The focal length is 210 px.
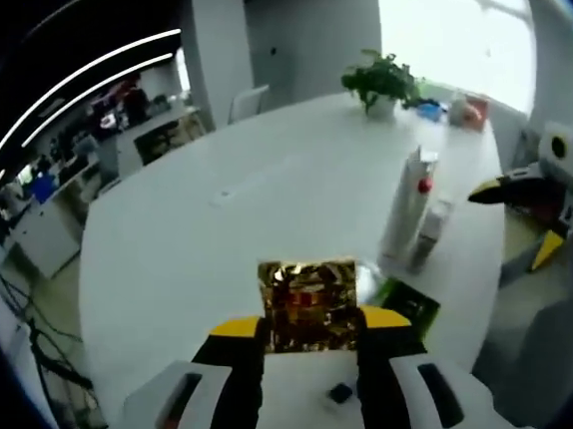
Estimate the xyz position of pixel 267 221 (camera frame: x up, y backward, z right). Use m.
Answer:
(-0.015, -0.417, -0.038)

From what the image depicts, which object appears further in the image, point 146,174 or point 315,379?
point 146,174

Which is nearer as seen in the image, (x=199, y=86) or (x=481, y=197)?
(x=481, y=197)

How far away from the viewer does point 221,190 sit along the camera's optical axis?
0.53 meters

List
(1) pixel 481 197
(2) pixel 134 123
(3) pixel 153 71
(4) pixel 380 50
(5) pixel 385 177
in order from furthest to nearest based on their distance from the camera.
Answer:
(3) pixel 153 71, (2) pixel 134 123, (4) pixel 380 50, (5) pixel 385 177, (1) pixel 481 197

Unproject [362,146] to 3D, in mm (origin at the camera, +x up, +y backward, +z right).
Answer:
(224, -636, 247)

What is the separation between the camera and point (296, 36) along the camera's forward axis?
7.327ft

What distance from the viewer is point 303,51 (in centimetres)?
234.2

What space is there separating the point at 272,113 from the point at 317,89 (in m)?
2.01

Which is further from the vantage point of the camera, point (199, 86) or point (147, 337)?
point (199, 86)

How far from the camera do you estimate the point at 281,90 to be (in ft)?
9.98

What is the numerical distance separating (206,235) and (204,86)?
101.97 inches

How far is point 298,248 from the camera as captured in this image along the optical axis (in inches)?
13.95

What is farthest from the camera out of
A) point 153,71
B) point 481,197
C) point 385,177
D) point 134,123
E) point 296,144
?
point 153,71

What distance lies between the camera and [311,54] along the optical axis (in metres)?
2.30

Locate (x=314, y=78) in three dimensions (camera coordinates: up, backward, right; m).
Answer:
(1.924, -2.537, 0.370)

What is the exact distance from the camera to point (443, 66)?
1310mm

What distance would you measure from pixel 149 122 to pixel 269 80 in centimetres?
203.2

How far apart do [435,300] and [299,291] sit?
245 mm

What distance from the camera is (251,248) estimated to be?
36.8cm

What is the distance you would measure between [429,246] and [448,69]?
7.747 feet

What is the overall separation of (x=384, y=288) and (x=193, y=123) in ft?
11.28

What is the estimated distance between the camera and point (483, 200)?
0.17 meters
